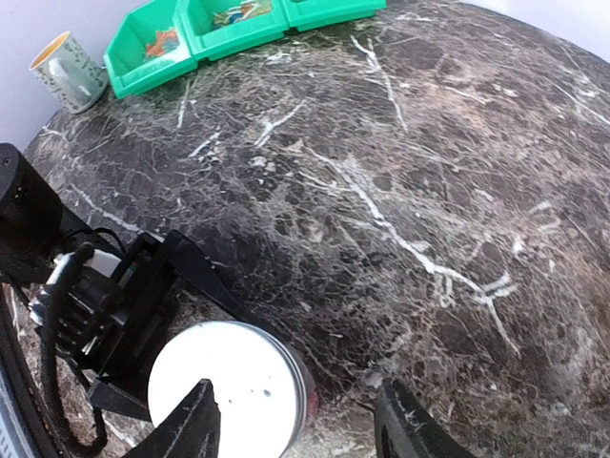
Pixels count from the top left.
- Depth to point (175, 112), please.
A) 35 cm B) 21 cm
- A)
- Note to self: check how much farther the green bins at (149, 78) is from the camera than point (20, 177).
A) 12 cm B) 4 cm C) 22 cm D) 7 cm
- C)
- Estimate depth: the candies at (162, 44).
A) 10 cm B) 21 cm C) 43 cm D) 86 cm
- C)
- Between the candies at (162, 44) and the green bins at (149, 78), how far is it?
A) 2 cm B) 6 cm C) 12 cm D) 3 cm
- C)
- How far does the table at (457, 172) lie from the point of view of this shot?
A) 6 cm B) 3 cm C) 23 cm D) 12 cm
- C)
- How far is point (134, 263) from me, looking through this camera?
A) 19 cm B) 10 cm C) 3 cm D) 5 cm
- A)
